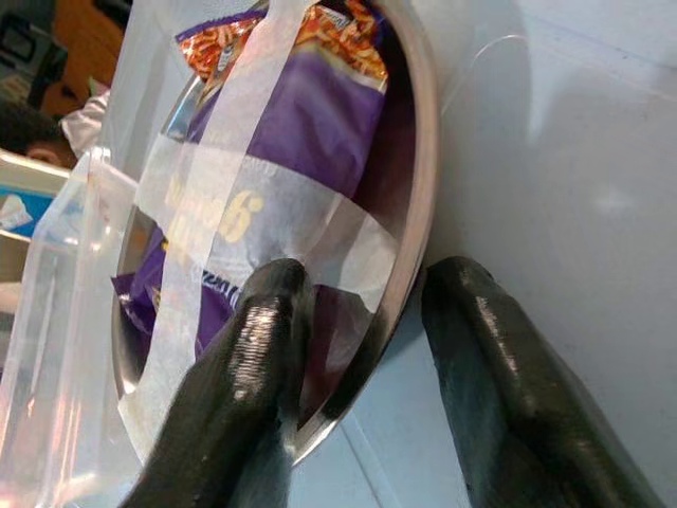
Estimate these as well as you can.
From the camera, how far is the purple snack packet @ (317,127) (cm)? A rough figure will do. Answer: 12 centimetres
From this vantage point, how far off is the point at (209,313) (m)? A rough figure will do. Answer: 0.12 metres
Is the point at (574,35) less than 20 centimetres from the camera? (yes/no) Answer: yes
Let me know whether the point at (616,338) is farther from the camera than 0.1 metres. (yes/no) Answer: no
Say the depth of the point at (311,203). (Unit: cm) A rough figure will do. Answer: 11 centimetres
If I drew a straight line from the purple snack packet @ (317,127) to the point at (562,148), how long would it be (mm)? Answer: 60 millimetres
